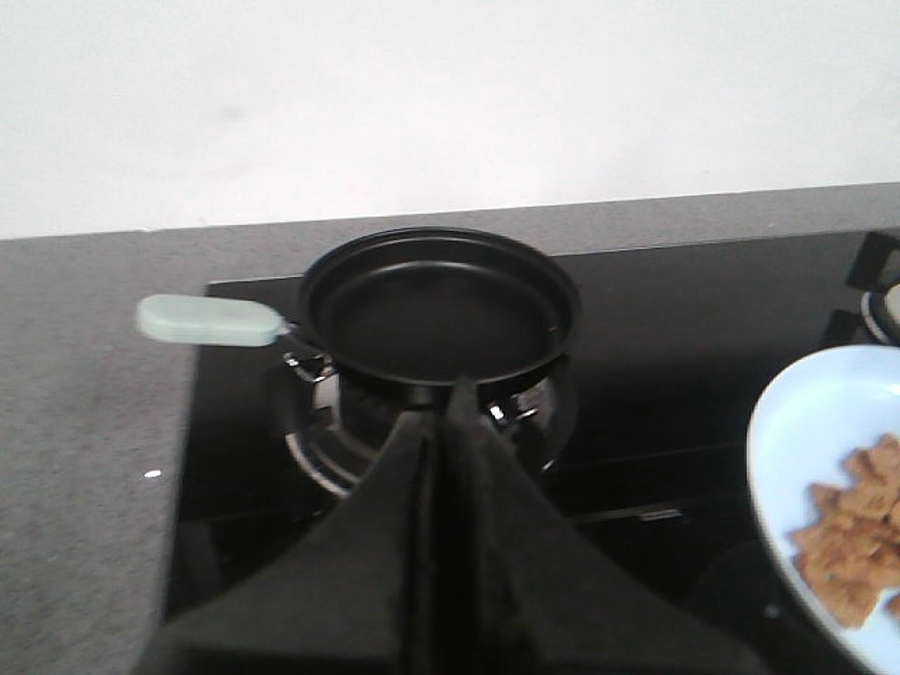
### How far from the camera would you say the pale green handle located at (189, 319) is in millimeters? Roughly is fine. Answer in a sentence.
Measured from the camera, the pale green handle located at (189, 319) is 315 mm away.

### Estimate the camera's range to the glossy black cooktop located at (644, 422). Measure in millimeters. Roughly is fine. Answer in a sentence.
From the lens, the glossy black cooktop located at (644, 422) is about 437 mm away.

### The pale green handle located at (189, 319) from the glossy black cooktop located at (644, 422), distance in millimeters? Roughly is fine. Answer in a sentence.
From the pale green handle located at (189, 319) to the glossy black cooktop located at (644, 422) it is 279 mm.

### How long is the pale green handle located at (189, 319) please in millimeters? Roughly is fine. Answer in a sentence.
From one end to the other, the pale green handle located at (189, 319) is roughly 67 mm.

